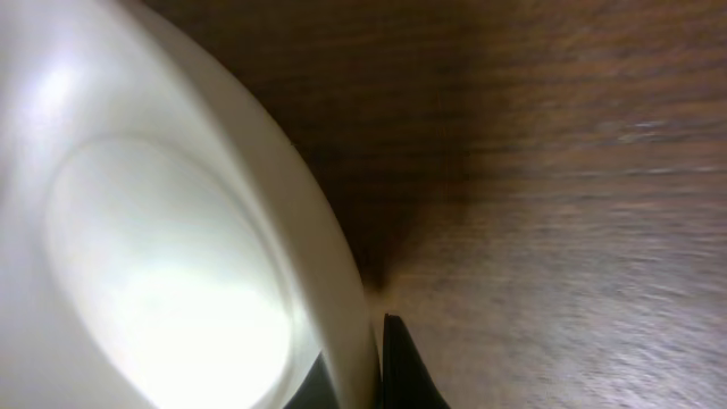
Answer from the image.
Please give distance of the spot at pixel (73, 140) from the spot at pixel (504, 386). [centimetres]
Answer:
16.5 cm
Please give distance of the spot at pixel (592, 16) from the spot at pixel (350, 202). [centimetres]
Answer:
7.0 cm
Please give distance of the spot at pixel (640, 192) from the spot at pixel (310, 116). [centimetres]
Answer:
8.2 cm
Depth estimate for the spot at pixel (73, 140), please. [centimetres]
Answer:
13.2 cm
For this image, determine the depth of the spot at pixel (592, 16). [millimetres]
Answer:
77 mm
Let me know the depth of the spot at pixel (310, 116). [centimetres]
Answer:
10.1 cm
